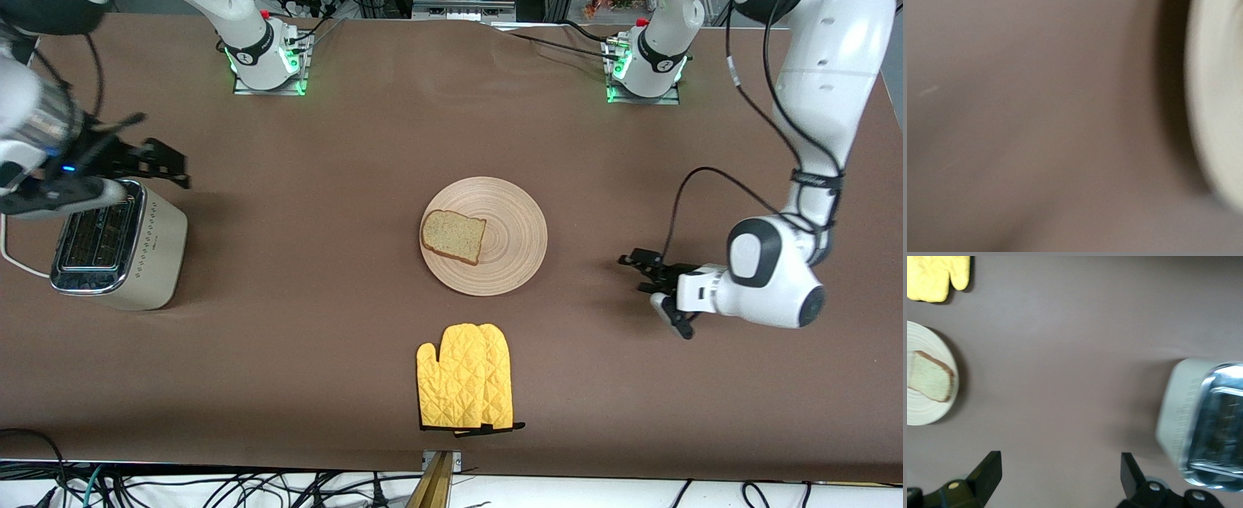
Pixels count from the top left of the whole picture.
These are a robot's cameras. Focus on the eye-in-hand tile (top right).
Range to the surface at (1207, 37) in centimeters? Return JSON. -> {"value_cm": 30.6}
Is the surface at (1084, 44) at less than 20 cm from the camera? Return JSON. -> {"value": false}
whats closer to the camera the surface at (1057, 102) or the surface at (1133, 86)
Return JSON. -> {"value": "surface at (1057, 102)"}
